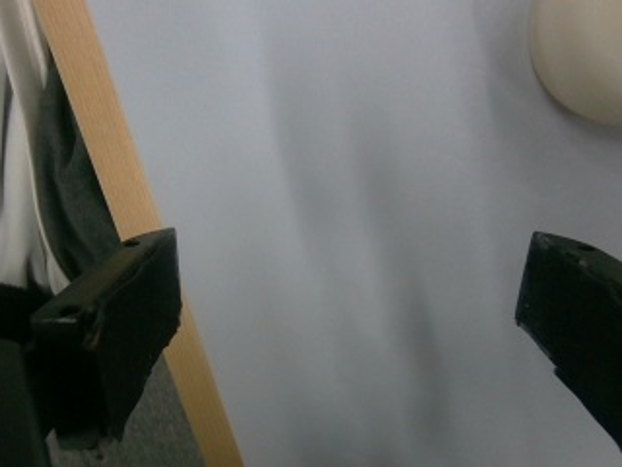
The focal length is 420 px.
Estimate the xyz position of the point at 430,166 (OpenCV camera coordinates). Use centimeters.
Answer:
(4.3, -2.4, 15.2)

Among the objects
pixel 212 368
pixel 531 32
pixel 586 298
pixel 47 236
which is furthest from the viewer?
pixel 47 236

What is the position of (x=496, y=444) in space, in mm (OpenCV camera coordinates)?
(77, 88, 176)

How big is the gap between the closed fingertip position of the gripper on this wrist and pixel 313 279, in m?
0.058

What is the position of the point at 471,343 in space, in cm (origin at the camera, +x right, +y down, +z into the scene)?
(6.3, 4.3, 16.7)

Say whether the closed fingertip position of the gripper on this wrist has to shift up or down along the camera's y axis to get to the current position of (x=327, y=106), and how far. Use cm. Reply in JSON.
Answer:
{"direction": "up", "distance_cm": 5.2}

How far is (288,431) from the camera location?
188 mm

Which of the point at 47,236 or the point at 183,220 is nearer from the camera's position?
the point at 183,220

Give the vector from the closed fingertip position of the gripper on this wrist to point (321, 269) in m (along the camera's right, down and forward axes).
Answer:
(-0.003, 0.008, 0.055)

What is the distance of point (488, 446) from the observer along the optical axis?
6.95 inches

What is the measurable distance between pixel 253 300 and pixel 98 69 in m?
0.118

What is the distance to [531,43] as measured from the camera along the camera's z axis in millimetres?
134

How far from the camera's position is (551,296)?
8.1 centimetres

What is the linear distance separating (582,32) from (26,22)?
0.227m

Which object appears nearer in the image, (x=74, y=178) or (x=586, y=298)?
(x=586, y=298)

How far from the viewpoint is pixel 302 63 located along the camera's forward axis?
150 millimetres

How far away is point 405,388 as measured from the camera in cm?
17.5

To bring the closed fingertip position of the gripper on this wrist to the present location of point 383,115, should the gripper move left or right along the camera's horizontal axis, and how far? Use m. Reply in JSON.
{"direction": "right", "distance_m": 0.018}

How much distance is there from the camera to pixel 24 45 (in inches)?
7.87

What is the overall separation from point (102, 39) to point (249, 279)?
10.7 centimetres

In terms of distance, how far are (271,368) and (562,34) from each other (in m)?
0.155

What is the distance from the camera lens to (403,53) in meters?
0.145

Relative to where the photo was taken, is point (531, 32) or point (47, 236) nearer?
point (531, 32)

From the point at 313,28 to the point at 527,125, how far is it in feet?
0.266

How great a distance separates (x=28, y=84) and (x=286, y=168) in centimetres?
14.6

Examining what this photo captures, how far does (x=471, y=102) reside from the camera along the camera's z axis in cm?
14.6

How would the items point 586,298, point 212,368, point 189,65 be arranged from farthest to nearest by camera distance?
point 212,368 → point 189,65 → point 586,298
